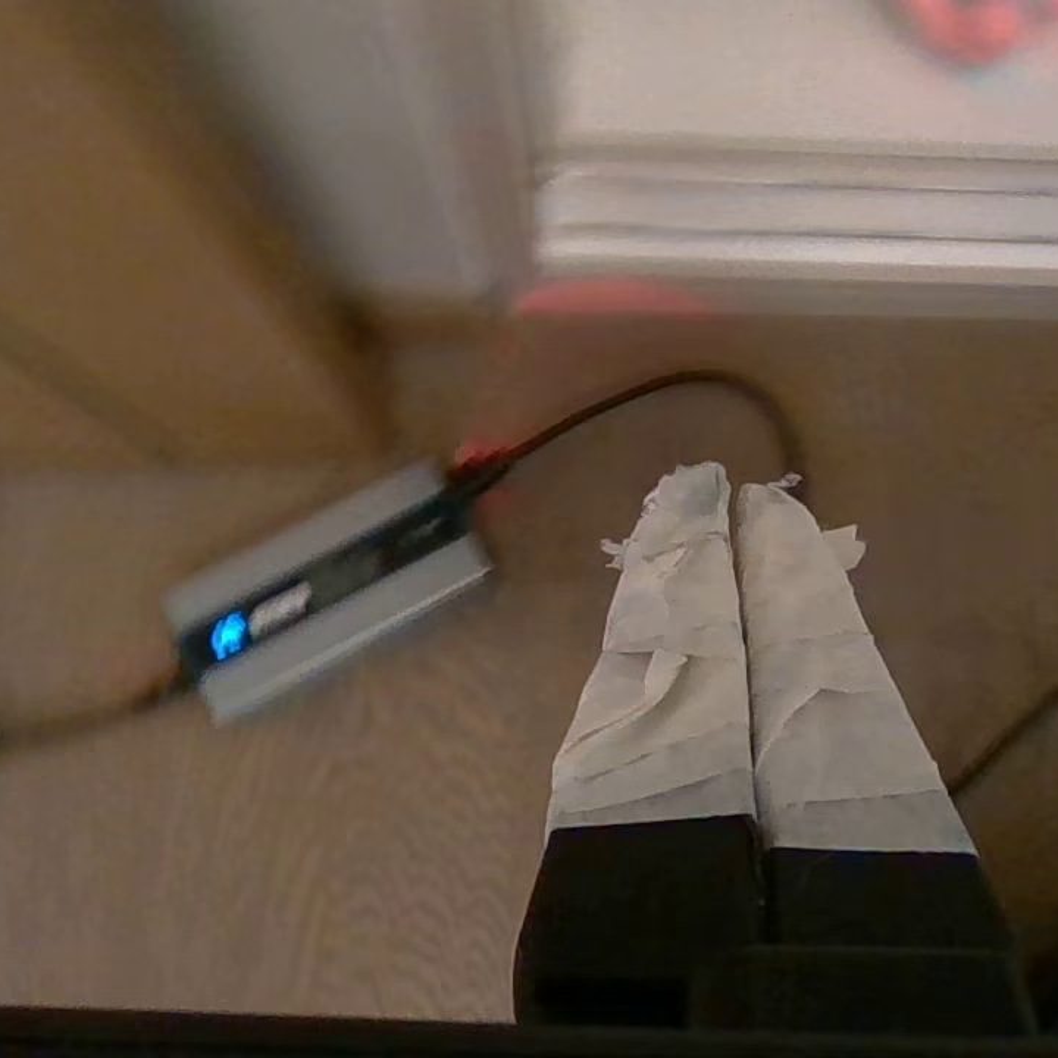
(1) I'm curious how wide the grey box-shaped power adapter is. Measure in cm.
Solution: 10.3 centimeters
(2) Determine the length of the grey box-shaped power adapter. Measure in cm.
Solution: 22.0 centimeters
